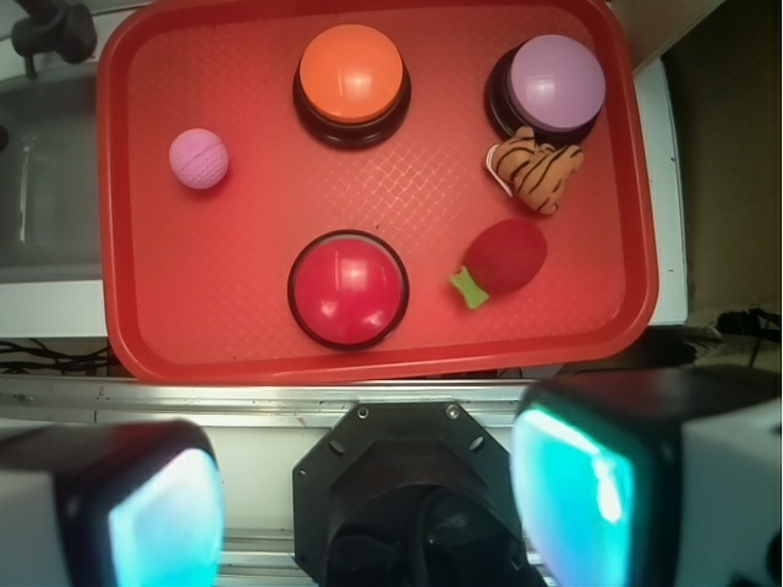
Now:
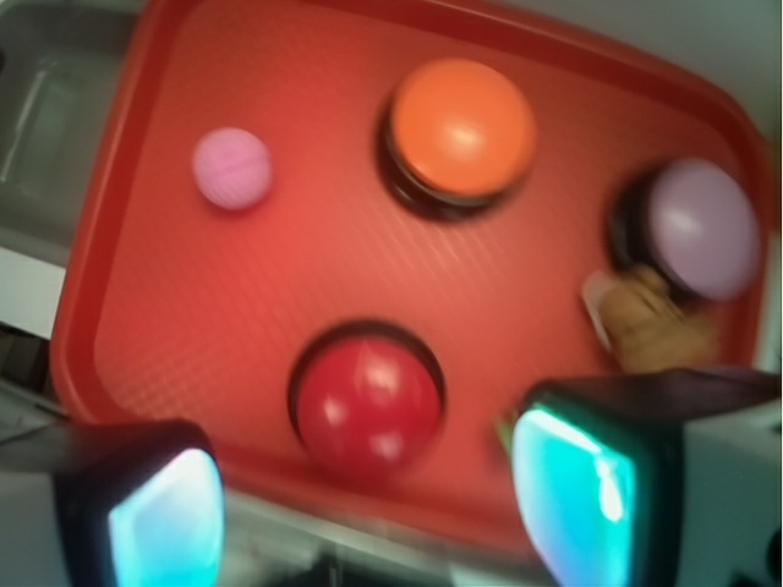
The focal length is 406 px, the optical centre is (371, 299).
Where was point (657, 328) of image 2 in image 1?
[539, 165]
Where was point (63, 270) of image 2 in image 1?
[98, 280]
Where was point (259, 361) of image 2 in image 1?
[264, 293]
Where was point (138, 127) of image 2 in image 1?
[121, 155]
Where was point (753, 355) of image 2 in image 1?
[642, 168]
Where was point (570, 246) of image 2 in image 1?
[466, 135]
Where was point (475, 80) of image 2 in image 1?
[348, 36]
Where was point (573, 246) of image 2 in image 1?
[468, 134]
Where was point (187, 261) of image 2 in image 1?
[188, 238]
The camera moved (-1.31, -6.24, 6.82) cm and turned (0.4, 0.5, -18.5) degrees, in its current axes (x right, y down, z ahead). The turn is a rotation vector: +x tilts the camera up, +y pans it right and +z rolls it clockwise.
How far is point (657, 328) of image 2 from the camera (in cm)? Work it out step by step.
Same point in image 1: (539, 165)
Lens distortion: too large to triangulate
Estimated depth ≈ 19.6 cm
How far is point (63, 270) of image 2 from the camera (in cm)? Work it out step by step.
Same point in image 1: (98, 280)
Lens distortion: too large to triangulate
Estimated depth ≈ 23.2 cm
